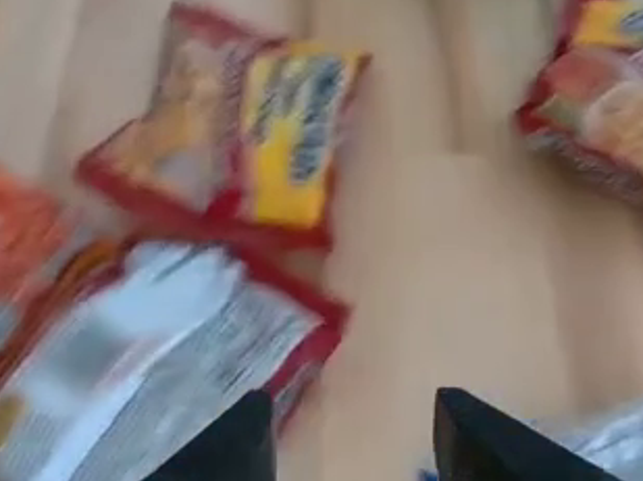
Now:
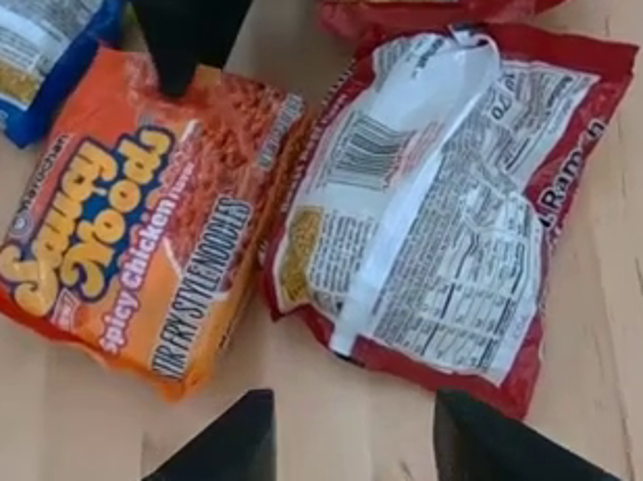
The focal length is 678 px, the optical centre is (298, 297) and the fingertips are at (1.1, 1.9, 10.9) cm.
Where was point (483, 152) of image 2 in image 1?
[199, 373]
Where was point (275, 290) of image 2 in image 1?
out of view
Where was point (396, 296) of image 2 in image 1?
out of view
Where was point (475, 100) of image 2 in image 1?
[198, 325]
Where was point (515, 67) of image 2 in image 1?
[257, 293]
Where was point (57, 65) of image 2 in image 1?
out of view
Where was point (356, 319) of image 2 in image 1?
out of view
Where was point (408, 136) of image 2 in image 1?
[129, 344]
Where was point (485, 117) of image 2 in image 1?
[210, 340]
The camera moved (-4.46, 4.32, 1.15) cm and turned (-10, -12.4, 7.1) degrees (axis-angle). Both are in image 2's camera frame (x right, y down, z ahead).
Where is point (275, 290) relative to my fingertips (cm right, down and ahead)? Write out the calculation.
Same point in image 1: out of view, so can't triangulate
Depth by eye ≈ 25.2 cm
Right of the camera = (x − centre x) × depth ÷ focal length = (275 − 298) × 25.2 ÷ 678 = -0.9 cm
Down from the camera = (y − centre y) × depth ÷ focal length = (290 − 297) × 25.2 ÷ 678 = -0.3 cm
Offset = (right, down, depth) − fingertips = (-0.9, -0.3, 25.2) − (1.1, 1.9, 10.9) = (-2.0, -2.2, 14.3) cm
Between the fingers? no
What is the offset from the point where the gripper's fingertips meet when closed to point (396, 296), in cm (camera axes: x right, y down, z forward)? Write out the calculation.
Same point in image 1: out of view, so can't triangulate
Depth by eye ≈ 23.0 cm
Right of the camera = (x − centre x) × depth ÷ focal length = (396 − 298) × 23.0 ÷ 678 = 3.3 cm
Down from the camera = (y − centre y) × depth ÷ focal length = (296 − 297) × 23.0 ÷ 678 = 0.0 cm
Offset = (right, down, depth) − fingertips = (3.3, 0.0, 23.0) − (1.1, 1.9, 10.9) = (2.2, -1.9, 12.1) cm
Between the fingers? no
